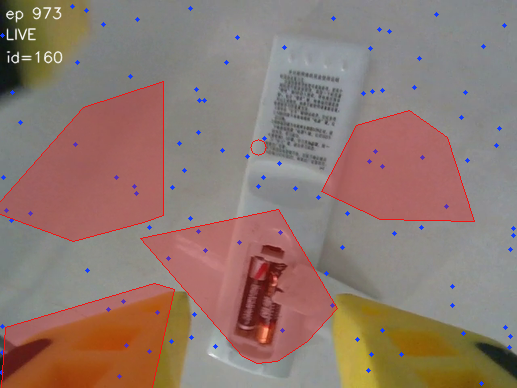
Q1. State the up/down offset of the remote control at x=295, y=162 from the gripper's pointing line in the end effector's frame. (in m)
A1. 0.016m up

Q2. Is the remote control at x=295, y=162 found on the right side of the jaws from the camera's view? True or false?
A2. true

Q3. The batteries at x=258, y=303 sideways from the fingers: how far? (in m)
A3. 0.001m to the left

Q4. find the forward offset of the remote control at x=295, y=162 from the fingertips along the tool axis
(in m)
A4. approx. 0.078m

